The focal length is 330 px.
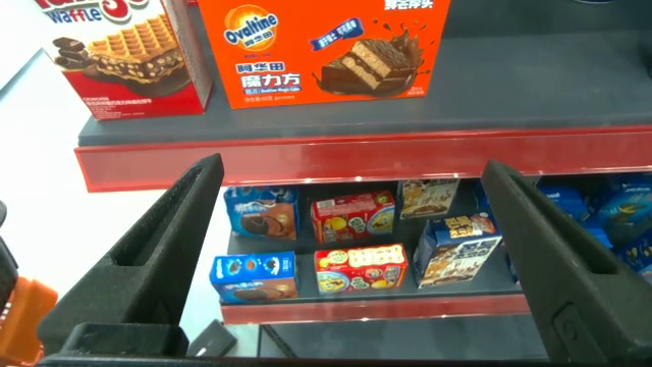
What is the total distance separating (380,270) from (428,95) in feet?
1.09

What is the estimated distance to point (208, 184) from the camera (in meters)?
0.11

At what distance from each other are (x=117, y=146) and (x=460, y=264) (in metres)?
0.49

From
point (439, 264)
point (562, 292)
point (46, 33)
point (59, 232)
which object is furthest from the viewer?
point (59, 232)

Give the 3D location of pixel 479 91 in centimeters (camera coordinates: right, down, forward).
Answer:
(13.8, -8.6, 29.4)

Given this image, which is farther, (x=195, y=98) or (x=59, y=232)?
(x=59, y=232)

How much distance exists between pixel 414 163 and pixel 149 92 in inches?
8.48

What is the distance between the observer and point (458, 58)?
0.33 meters

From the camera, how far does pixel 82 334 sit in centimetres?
6.3

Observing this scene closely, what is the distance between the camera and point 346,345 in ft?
2.83

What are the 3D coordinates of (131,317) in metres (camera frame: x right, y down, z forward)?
(-0.039, 0.026, 0.070)

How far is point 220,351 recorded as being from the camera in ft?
3.13

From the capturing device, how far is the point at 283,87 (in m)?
0.27

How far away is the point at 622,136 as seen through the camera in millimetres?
272

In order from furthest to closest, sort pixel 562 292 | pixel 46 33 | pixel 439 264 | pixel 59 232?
pixel 59 232 → pixel 439 264 → pixel 46 33 → pixel 562 292

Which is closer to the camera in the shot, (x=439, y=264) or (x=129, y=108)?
(x=129, y=108)

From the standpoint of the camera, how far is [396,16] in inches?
9.03

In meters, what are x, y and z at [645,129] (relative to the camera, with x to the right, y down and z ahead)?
(0.263, -0.048, 0.271)

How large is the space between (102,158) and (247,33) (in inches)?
6.19

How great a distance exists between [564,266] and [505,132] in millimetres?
214

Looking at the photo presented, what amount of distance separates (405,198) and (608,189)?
355 mm

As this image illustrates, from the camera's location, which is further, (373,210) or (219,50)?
(373,210)

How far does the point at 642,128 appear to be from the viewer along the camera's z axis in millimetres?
271
